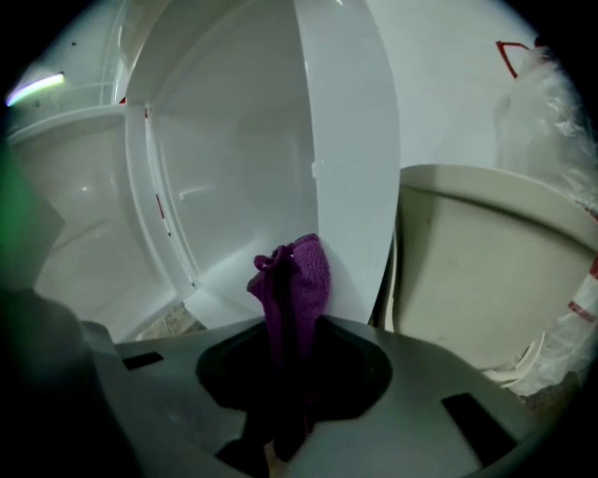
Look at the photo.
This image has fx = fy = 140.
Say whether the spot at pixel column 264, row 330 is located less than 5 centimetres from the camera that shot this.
no
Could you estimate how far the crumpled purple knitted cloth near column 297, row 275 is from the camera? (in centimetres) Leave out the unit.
8.4
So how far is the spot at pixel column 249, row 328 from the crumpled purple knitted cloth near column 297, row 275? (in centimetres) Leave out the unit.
4.2
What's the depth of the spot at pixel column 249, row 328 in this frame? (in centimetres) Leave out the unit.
7.1
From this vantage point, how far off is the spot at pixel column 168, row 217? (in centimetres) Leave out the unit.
18.5
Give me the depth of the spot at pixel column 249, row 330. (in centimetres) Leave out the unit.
7.0
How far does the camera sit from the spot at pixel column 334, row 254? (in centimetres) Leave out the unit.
8.5
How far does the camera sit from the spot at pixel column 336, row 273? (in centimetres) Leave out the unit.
8.9
